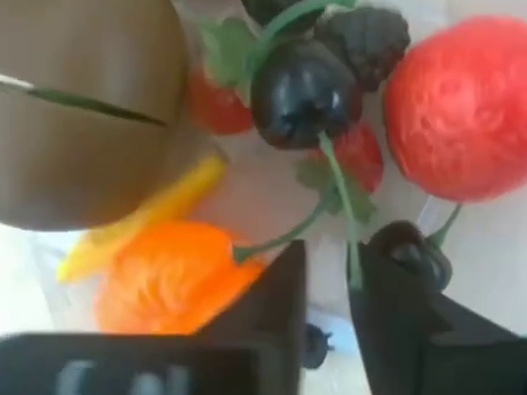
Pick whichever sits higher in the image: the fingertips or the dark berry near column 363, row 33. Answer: In the image, the dark berry near column 363, row 33 appears higher than the fingertips.
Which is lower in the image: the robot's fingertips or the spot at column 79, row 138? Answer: In the image, the robot's fingertips appear lower than the spot at column 79, row 138.
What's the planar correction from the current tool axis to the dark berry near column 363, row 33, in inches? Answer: Shift 0.4 in right and 2.5 in up.
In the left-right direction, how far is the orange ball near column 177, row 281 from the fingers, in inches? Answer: Around 1.6 in left.
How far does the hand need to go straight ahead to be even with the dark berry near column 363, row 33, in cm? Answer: Something like 1.5 cm.
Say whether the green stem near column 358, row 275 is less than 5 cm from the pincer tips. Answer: Yes
